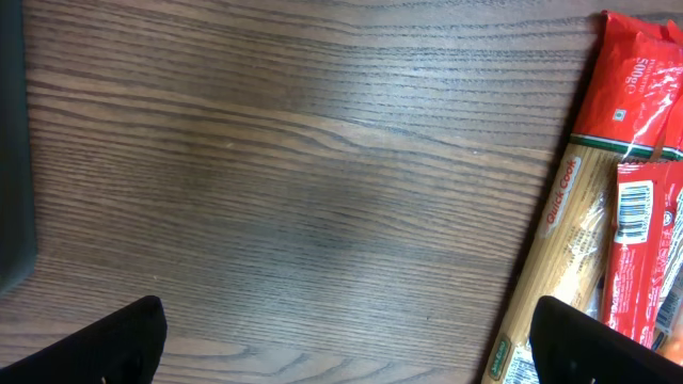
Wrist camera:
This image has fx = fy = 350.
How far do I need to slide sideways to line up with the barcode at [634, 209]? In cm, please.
Right: 14.9 centimetres
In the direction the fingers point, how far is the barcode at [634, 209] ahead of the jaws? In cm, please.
8.3 centimetres
